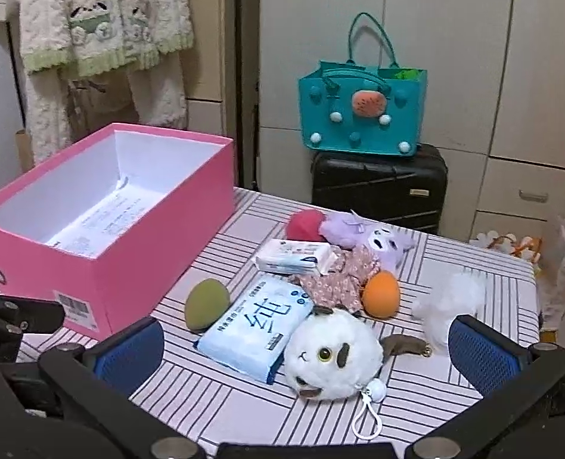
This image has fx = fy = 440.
Give the depth of the box at (103, 225) relative to the camera. In cm, please. Reply in plain English.
Answer: Its depth is about 58.1 centimetres.
In this photo, does the wipes pack at (259, 325) lie less than 20 centimetres from the point the shot was taken from? (yes/no)
Answer: No.
Estimate the camera's range to the panda at (332, 362). In cm, please. Reply in plain English.
Answer: Around 33.1 centimetres.
